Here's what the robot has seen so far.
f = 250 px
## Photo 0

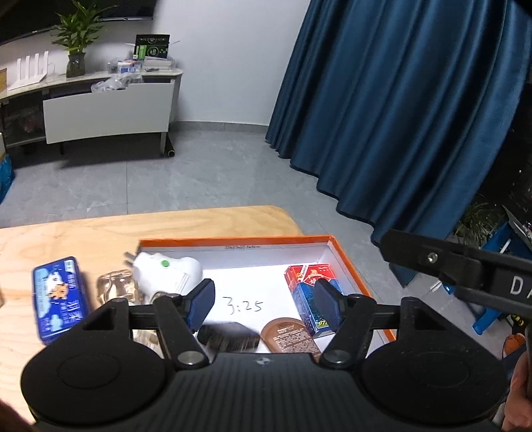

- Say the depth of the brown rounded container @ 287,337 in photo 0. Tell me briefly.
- It's 21.9 cm away.
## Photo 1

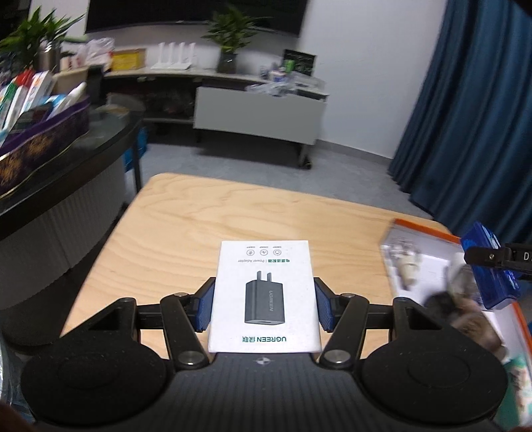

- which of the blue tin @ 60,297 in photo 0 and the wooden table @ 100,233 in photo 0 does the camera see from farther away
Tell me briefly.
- The wooden table is the farther one.
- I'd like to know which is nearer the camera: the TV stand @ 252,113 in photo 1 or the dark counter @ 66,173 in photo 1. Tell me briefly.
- The dark counter.
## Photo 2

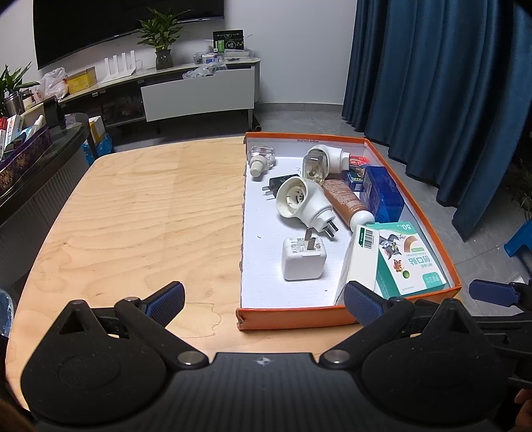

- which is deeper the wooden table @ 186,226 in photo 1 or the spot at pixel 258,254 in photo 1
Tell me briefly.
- That's the wooden table @ 186,226 in photo 1.
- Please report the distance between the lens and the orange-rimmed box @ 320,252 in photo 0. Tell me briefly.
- I'd say 30.5 cm.
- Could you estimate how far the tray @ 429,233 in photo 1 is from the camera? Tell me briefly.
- Estimated at 31.9 cm.
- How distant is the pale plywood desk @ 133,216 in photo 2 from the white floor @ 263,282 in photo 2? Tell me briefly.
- Straight line: 21.7 cm.
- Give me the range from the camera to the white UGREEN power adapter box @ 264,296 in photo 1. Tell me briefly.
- Roughly 12.8 cm.
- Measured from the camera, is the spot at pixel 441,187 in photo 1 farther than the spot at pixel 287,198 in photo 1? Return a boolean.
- True
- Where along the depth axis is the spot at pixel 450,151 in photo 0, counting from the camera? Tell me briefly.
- I'd say 71.5 cm.
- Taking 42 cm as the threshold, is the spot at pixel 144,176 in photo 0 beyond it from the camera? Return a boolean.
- True
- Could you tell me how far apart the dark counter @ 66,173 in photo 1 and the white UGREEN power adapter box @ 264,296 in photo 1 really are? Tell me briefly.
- My estimate is 29.8 cm.
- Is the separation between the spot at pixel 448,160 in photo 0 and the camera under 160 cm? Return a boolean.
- True
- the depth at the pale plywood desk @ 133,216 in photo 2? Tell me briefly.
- Maybe 32.7 cm.
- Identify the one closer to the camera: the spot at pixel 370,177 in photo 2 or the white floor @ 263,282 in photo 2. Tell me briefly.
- I'd say the white floor @ 263,282 in photo 2.
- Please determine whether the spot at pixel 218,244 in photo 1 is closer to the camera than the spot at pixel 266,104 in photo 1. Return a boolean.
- True
